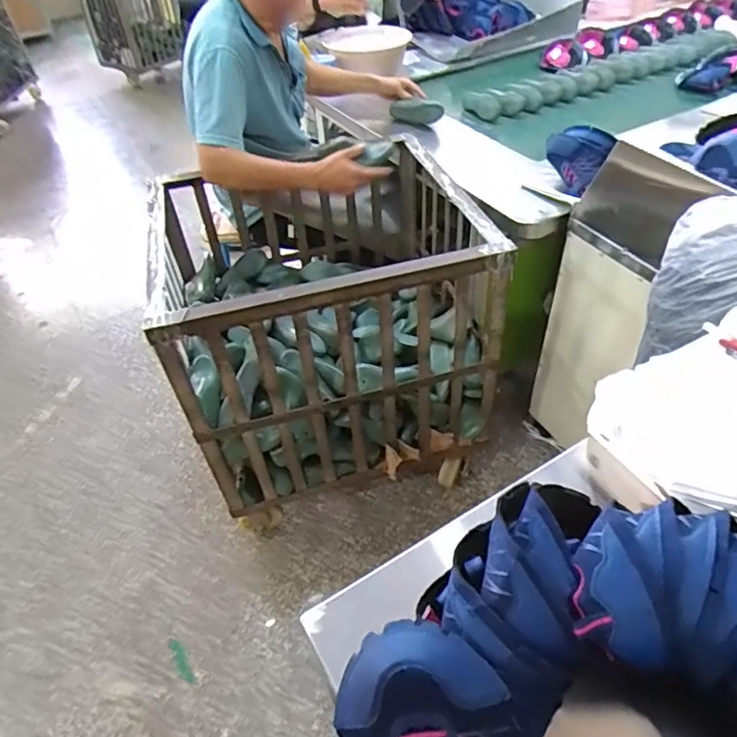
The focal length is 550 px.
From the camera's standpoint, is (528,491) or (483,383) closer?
(528,491)

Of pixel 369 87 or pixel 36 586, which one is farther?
pixel 369 87

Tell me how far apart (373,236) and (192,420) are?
0.819 meters

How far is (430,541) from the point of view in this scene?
2.125 ft

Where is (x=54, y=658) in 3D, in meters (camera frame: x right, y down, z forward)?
(-0.749, 0.692, 1.323)

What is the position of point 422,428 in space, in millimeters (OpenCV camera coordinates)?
(129, 143, 1329)

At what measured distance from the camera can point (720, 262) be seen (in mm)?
758

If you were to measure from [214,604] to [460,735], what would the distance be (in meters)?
1.064

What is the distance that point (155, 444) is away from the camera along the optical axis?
5.756 feet

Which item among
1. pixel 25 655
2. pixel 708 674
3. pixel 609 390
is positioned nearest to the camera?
pixel 708 674

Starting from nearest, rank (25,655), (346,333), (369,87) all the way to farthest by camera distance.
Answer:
(346,333) → (25,655) → (369,87)

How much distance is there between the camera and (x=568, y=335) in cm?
138.8

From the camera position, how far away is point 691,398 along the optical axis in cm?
66.0

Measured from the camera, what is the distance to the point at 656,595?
1.552 feet

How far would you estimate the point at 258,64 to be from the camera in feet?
4.039

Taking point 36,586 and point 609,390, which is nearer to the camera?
point 609,390

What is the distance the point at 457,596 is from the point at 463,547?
52mm

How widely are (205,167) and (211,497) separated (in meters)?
0.908

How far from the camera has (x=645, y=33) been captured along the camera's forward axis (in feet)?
7.039

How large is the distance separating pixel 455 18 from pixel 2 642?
2551 mm

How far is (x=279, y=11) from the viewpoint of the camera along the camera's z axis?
1142 mm

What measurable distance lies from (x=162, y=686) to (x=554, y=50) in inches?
92.26

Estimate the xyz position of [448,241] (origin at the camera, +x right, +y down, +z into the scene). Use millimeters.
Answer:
(196, -311, 1353)
